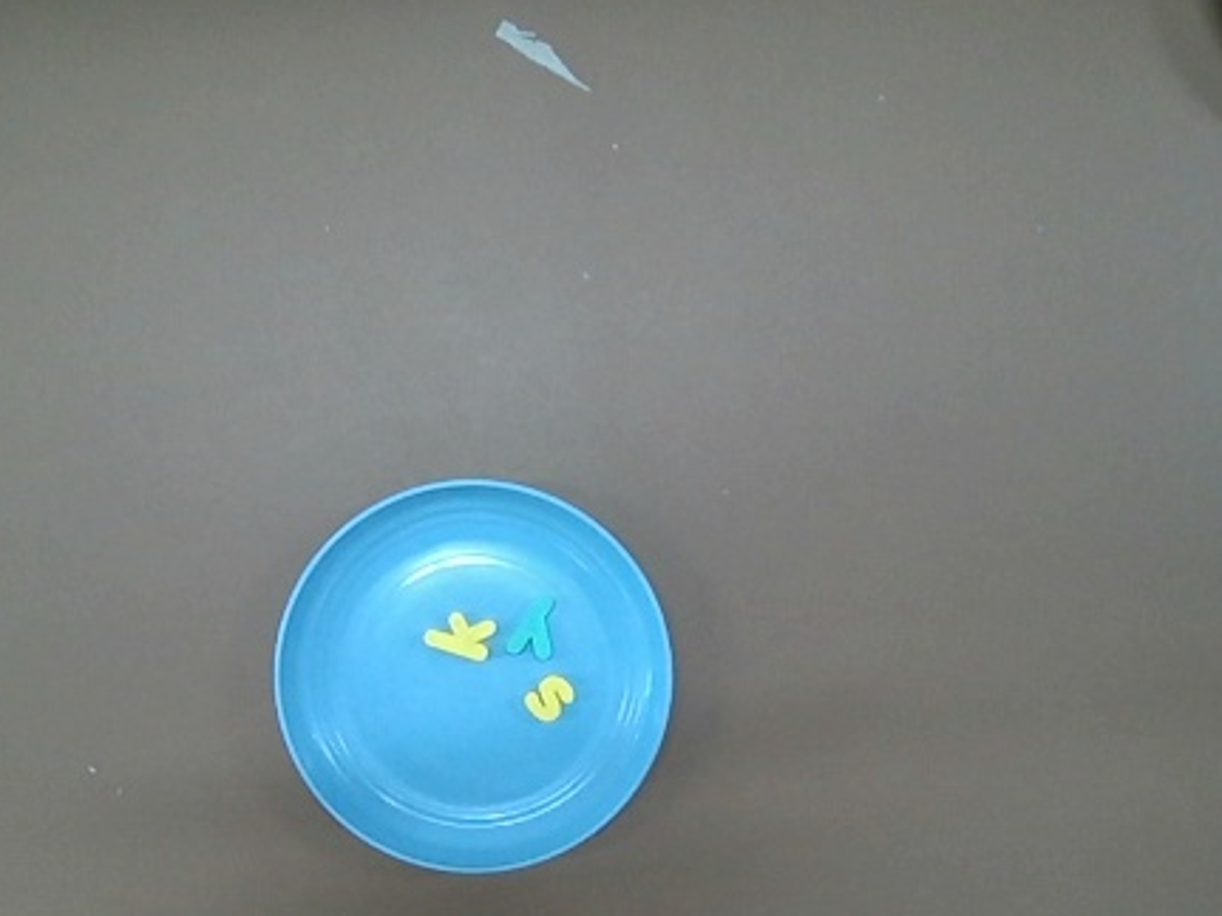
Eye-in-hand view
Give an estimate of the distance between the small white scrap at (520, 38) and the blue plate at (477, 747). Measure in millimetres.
355 millimetres.
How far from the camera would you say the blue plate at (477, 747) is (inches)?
22.2 inches.
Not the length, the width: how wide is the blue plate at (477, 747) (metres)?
0.196 metres.
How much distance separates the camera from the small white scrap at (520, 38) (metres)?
0.542 metres.
